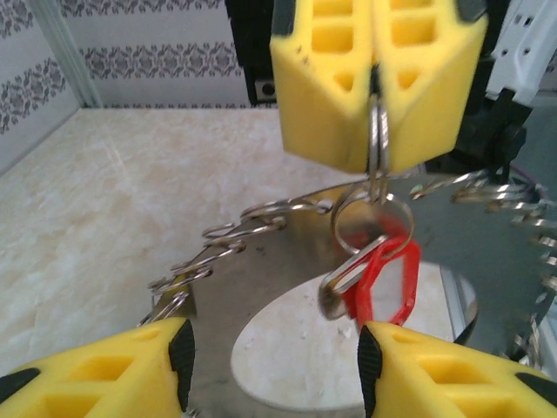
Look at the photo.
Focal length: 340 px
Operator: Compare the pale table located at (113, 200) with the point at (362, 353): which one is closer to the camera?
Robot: The point at (362, 353).
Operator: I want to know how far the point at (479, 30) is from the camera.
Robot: 7.7 cm.
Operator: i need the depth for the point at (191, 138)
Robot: 63.5 cm.
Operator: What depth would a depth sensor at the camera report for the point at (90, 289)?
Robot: 40.4 cm.
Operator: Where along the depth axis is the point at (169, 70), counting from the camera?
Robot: 75.7 cm.
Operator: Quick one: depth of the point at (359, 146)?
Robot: 7.5 cm.
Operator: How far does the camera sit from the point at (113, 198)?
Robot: 52.7 cm.
